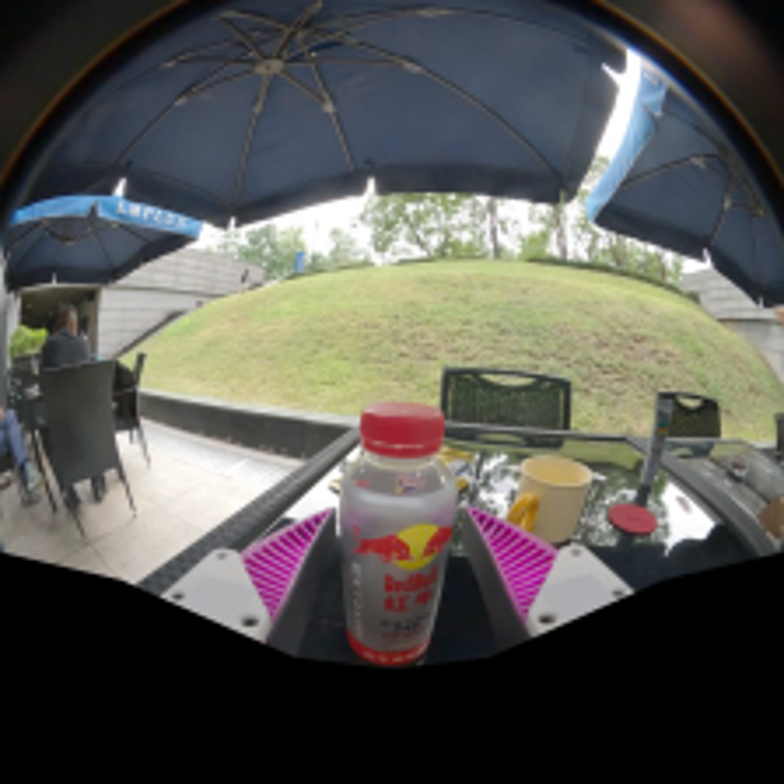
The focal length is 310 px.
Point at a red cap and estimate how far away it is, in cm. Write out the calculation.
Location: (404, 432)
Endpoints: (362, 430), (442, 430)
Size in the image = 442 − 362 = 80 px
Real size ≈ 3.7 cm
Depth = focal length × real size / size in the image = 310 × 3.7 / 80 = 14.3 cm
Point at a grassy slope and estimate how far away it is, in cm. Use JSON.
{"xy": [288, 362], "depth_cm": 368.2}
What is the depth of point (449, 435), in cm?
72.4
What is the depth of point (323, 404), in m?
3.038
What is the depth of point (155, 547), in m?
0.895
